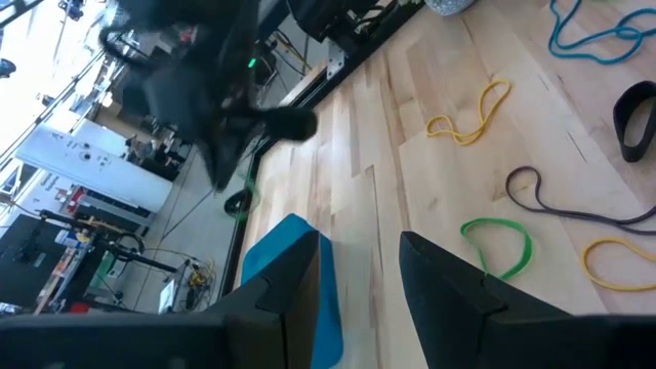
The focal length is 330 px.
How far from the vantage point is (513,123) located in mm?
323

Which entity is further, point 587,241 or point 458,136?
point 458,136

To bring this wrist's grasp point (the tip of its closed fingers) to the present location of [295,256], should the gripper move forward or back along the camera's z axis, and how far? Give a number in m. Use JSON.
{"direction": "back", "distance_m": 0.024}

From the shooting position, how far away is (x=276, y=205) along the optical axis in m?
0.65

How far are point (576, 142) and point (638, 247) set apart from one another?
9.5 centimetres

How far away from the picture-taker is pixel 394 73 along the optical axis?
1.775 ft

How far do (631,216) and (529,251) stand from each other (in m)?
0.07

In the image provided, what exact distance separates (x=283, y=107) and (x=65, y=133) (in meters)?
5.62

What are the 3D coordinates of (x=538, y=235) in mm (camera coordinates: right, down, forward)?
(162, 37, 258)

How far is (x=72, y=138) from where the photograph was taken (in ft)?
15.04

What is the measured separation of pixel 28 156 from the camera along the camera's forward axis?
4.32 m

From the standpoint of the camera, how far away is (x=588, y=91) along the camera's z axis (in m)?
0.28

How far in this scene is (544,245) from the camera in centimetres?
25.1

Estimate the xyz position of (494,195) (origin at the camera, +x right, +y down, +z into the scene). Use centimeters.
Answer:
(15.0, 0.7, 30.3)

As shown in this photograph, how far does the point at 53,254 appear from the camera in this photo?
2919mm

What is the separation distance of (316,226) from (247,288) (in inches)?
17.47

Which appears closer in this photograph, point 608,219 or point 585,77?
point 608,219

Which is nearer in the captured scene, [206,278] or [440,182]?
[440,182]

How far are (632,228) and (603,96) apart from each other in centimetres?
11.6

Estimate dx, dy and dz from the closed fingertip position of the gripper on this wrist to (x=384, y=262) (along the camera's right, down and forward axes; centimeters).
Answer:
(5.0, 6.4, 25.8)

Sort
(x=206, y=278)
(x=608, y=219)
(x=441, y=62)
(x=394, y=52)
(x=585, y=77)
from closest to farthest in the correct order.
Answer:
(x=608, y=219) < (x=585, y=77) < (x=441, y=62) < (x=394, y=52) < (x=206, y=278)

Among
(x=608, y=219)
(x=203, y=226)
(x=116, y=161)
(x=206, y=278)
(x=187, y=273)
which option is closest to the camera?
(x=608, y=219)

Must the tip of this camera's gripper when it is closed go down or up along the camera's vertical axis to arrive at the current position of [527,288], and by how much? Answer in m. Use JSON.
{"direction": "down", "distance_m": 0.056}

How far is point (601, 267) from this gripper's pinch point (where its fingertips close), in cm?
20.4

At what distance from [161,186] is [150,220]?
0.62 meters

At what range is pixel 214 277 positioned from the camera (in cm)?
295.9

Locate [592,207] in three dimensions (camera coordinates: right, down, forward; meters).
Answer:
(0.189, 0.014, 0.237)
